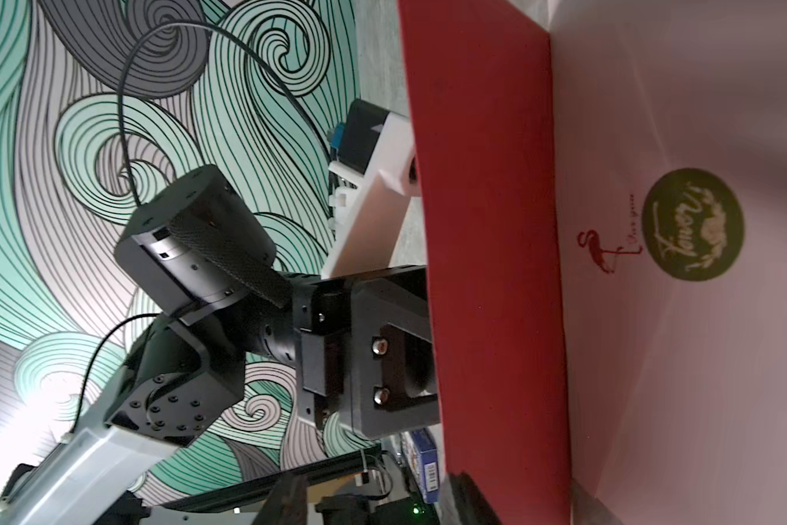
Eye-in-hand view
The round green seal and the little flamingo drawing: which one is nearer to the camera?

the round green seal

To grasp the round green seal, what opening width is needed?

0.026 metres

